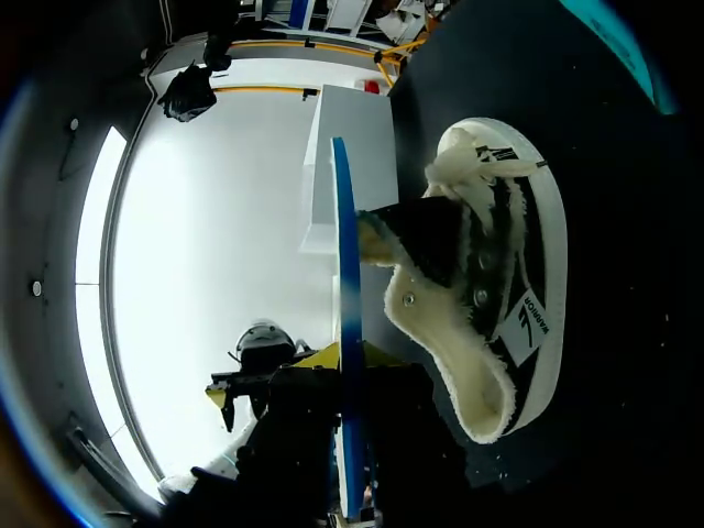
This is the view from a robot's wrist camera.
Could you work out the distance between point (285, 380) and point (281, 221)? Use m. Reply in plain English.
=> Close to 1.51 m.
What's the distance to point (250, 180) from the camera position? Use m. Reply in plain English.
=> Around 1.42 m.
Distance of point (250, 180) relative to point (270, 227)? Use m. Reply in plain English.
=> Estimated: 0.37 m.
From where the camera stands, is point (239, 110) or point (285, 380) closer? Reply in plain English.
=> Point (285, 380) is nearer the lens.
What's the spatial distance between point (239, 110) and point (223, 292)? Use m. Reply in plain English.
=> Straight line: 1.41 m.
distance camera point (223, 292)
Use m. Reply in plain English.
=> Somewhere near 1.33 m.
